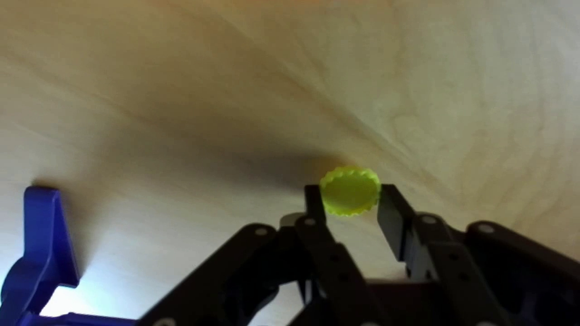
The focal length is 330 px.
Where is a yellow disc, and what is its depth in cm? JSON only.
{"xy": [350, 191], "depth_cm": 15.9}
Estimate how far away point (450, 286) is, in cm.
8.4
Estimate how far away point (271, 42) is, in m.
0.128
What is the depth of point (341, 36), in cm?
12.7
